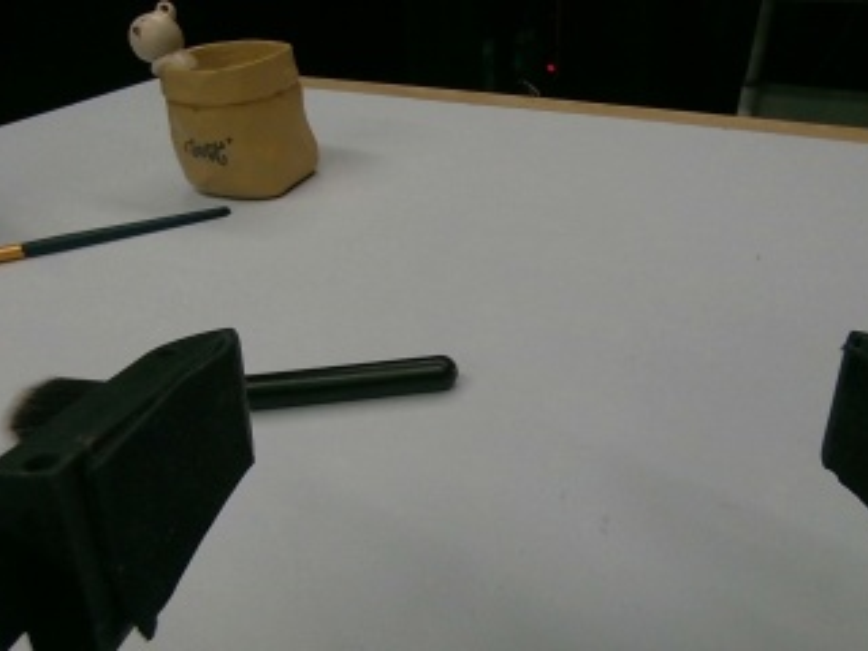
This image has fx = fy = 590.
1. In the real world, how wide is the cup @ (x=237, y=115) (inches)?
~3.2 inches
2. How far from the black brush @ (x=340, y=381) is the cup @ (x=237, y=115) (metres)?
~0.203 metres
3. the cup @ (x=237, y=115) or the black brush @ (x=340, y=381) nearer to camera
the black brush
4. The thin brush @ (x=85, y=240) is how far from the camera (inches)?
~12.7 inches
